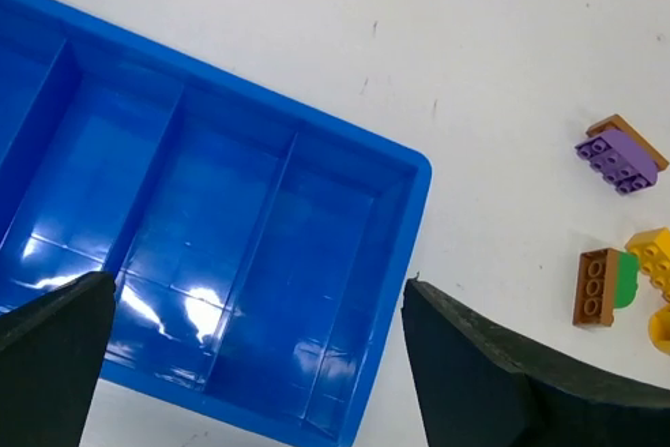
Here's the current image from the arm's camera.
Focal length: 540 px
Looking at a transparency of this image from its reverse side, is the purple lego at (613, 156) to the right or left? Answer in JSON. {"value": "left"}
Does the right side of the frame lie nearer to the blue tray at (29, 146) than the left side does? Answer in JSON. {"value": "no"}
